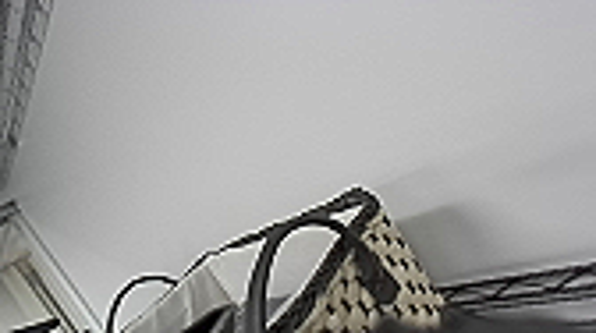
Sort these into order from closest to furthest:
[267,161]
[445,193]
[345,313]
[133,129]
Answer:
[345,313] < [445,193] < [267,161] < [133,129]

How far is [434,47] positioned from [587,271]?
0.898ft

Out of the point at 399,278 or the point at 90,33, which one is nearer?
the point at 399,278

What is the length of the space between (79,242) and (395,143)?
1.175 metres

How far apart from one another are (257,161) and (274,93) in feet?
0.406

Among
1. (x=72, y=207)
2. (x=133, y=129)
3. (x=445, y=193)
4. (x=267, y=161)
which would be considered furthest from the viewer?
(x=72, y=207)

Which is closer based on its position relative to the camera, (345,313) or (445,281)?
(345,313)

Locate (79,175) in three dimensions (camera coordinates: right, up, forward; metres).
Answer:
(-0.608, -0.017, 0.894)

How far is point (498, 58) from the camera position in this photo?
0.303 meters

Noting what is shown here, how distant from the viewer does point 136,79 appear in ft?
1.999

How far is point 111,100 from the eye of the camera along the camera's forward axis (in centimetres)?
67.9

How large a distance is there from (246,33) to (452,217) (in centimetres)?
37.6

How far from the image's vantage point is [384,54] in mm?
356

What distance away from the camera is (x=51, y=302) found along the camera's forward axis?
2.218 m

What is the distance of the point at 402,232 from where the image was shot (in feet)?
1.429

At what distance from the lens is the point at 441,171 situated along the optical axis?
37.6 cm

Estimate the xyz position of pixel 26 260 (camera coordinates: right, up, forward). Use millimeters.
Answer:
(-1884, -654, 2203)

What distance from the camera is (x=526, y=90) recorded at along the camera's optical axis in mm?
301

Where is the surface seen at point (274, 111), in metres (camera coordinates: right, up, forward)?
(-0.022, 0.088, 0.472)

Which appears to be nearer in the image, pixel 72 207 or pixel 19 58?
pixel 19 58

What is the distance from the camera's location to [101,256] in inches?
41.66

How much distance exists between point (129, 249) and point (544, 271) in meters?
0.964

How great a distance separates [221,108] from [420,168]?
0.327 m
